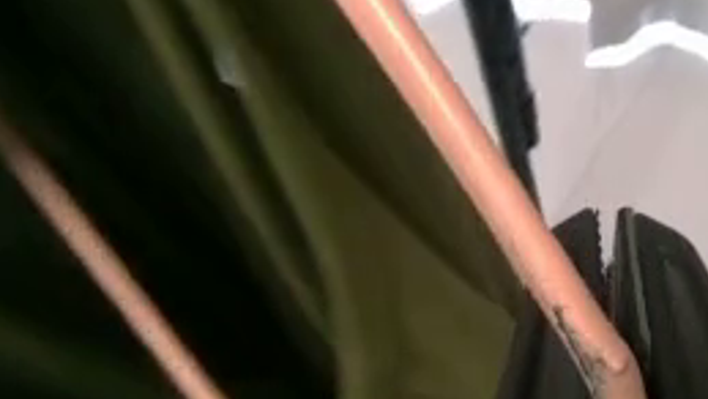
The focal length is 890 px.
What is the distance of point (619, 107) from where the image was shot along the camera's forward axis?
4.742 ft

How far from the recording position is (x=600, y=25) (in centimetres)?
150.2

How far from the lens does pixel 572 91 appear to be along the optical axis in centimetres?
149.6

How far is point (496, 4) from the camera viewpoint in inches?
27.93

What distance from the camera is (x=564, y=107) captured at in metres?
1.481

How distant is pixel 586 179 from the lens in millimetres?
1378
